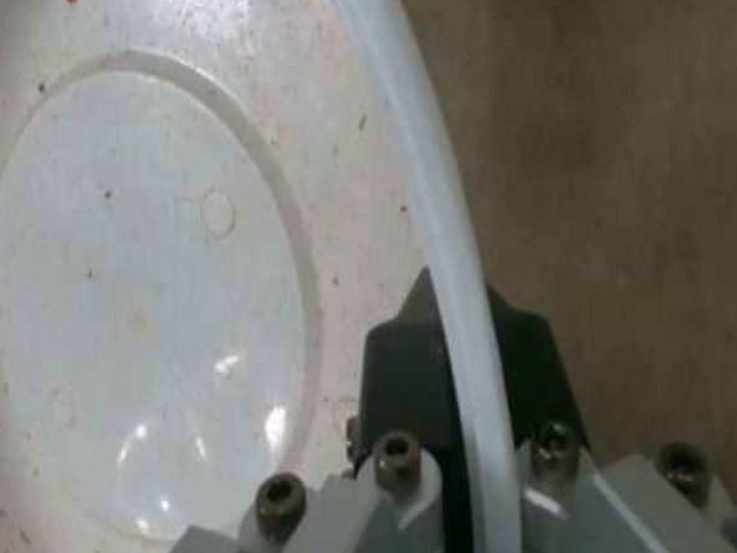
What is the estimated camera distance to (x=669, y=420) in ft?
2.463

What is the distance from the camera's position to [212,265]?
17.0 cm

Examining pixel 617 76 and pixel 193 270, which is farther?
pixel 617 76

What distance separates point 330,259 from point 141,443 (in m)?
0.075

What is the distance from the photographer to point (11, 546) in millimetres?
197

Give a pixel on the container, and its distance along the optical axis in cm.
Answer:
(115, 277), 17.9 cm

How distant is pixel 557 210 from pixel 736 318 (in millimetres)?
232

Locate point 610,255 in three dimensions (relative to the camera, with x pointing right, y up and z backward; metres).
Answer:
(0.309, 0.020, -0.749)

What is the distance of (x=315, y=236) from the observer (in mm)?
163

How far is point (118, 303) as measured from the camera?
18.0 cm

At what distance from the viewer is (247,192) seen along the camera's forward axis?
16.6 centimetres

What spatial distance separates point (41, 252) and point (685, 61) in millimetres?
700

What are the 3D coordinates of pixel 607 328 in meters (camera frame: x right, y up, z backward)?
(0.312, -0.051, -0.767)

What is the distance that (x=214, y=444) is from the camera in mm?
177

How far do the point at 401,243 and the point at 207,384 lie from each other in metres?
0.066

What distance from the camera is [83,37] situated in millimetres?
171

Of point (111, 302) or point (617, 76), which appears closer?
point (111, 302)
